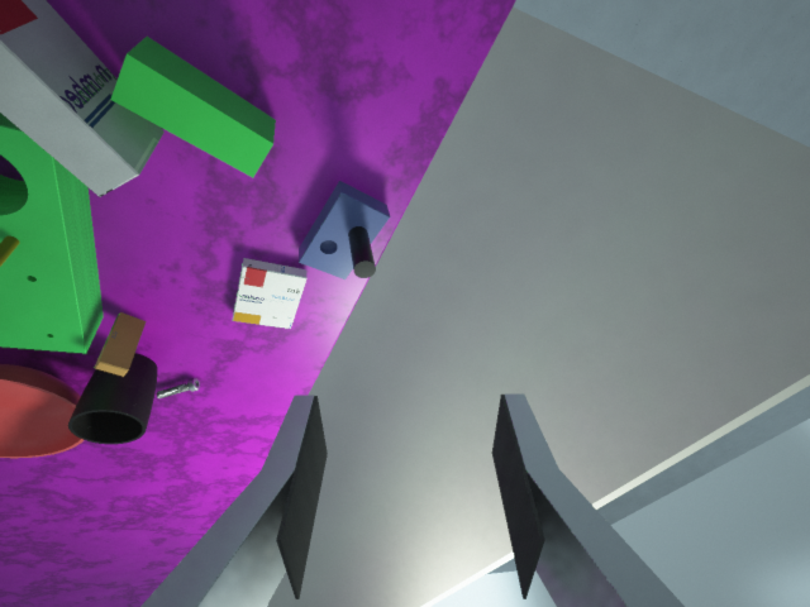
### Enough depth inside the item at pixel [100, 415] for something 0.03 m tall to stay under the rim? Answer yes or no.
Yes

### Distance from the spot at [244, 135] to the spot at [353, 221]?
Approximately 0.10 m

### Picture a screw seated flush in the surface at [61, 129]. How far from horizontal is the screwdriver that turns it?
Approximately 90 deg

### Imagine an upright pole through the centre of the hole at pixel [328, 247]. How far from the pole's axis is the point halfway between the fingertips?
Approximately 0.09 m

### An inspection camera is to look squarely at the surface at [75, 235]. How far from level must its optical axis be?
Approximately 0 deg

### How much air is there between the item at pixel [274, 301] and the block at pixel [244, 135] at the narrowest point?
Approximately 0.09 m

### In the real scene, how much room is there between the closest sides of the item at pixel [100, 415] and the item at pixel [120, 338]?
Approximately 0.03 m

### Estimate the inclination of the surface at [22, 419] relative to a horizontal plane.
Approximately 30 deg

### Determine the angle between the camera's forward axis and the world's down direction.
Approximately 45 deg

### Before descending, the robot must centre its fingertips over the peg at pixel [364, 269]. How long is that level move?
Approximately 0.08 m

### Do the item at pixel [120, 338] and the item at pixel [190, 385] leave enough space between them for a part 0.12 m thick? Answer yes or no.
No

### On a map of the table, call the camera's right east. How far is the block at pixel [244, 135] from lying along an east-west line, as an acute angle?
Approximately 40 deg

